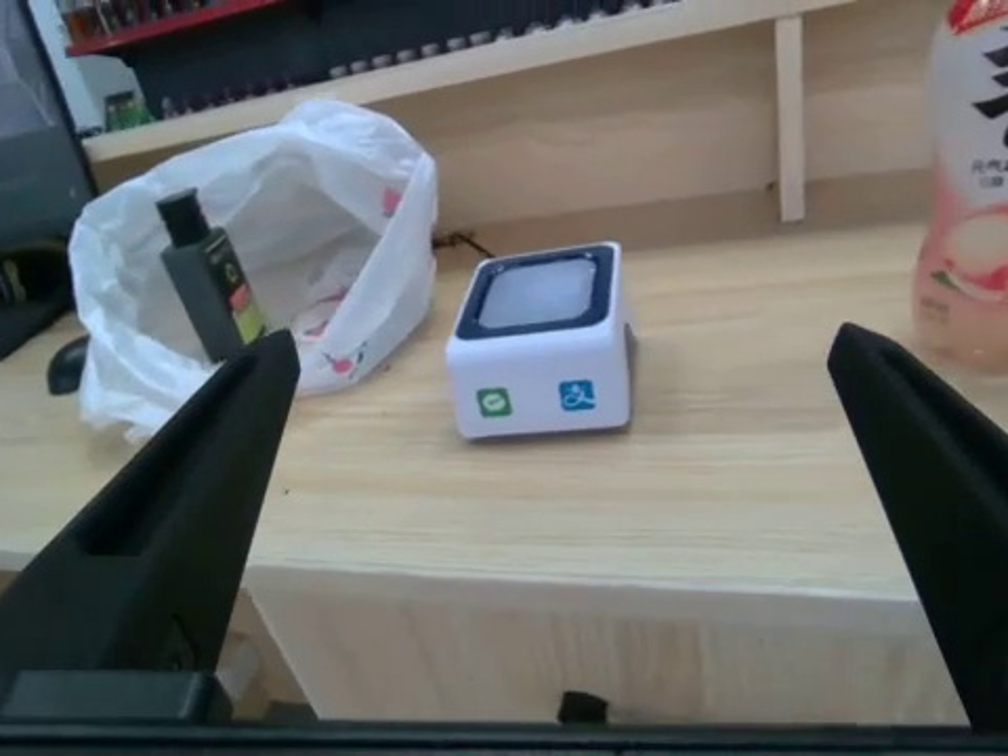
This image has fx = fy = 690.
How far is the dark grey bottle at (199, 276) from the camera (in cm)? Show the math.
Actual size: about 5.7 cm
Edge pixels: (174, 288), (237, 259)
Size in the image = sqrt((237 - 174)^2 + (288 - 259)^2) = 69 px
Depth = focal length * actual size / size in the image = 690 * 5.7 / 69 = 57.0 cm
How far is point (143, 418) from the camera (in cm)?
45.2
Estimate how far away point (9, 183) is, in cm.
70.5
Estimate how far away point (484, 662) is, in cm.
33.5
